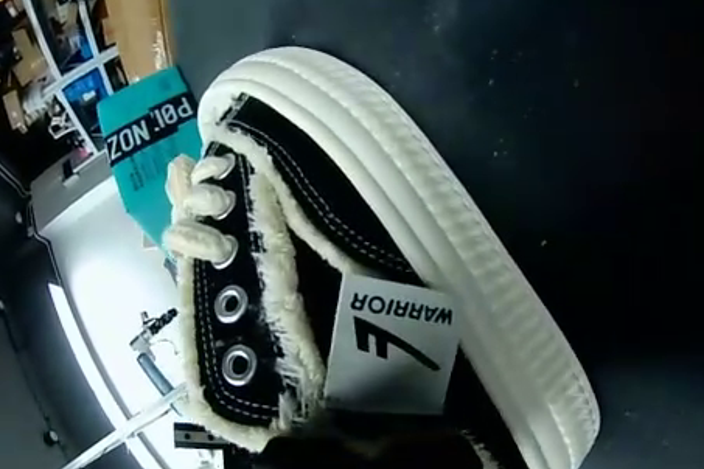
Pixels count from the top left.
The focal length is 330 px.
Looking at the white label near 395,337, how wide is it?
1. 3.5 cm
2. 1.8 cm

1.

